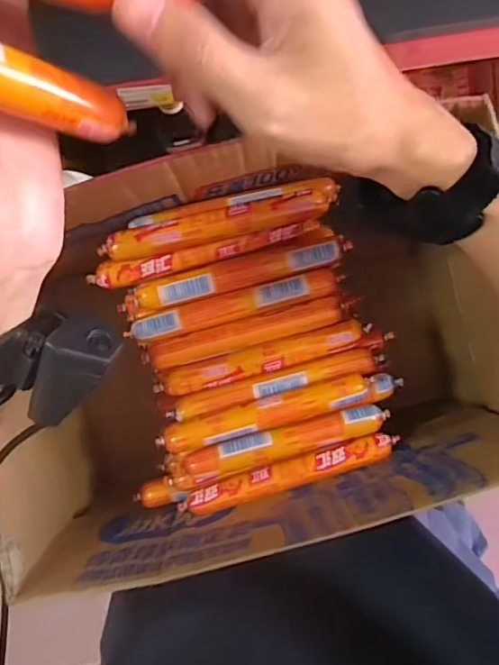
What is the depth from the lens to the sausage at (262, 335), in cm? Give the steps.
Edges: (149, 359), (350, 306)
True size across the line of sight: about 15.5 cm
Apparent size = sqrt((350 - 149)^2 + (359 - 306)^2) = 208 px
Focal length: about 530 px
Depth = focal length * true size / apparent size = 530 * 15.5 / 208 = 39.5 cm
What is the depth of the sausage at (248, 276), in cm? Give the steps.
Edges: (126, 304), (342, 246)
True size across the line of sight: about 16.5 cm
Apparent size = sqrt((342 - 126)^2 + (304 - 246)^2) = 224 px
Depth = focal length * true size / apparent size = 530 * 16.5 / 224 = 39.0 cm
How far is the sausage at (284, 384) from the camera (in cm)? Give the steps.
Edges: (172, 410), (381, 356)
True size across the line of sight: about 16.0 cm
Apparent size = sqrt((381 - 172)^2 + (410 - 356)^2) = 216 px
Depth = focal length * true size / apparent size = 530 * 16.0 / 216 = 39.3 cm
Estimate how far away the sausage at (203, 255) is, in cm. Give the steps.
Edges: (93, 273), (316, 228)
True size across the line of sight: about 16.7 cm
Apparent size = sqrt((316 - 93)^2 + (273 - 228)^2) = 227 px
Depth = focal length * true size / apparent size = 530 * 16.7 / 227 = 39.0 cm
